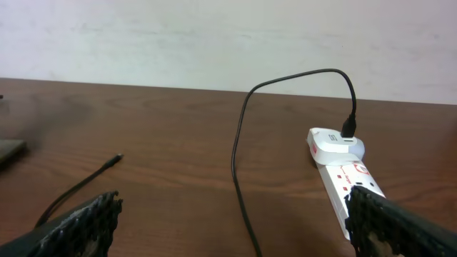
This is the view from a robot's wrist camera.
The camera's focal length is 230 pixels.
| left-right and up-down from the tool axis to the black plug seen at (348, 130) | Right: 18.2 centimetres; down: 7.8 centimetres |
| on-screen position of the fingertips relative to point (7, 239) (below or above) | Above |
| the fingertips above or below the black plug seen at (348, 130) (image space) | Below |
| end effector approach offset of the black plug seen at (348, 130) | 24.3 centimetres |
